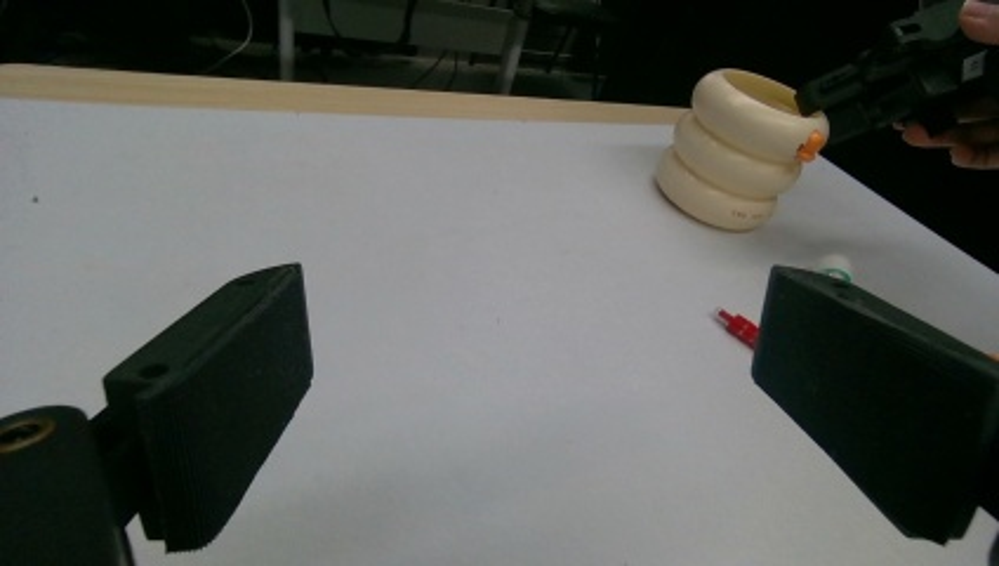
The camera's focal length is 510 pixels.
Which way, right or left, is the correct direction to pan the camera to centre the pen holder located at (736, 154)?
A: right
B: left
A
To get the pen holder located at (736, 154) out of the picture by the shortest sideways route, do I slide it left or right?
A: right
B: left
A
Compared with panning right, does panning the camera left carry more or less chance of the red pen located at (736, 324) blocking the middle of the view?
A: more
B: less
B
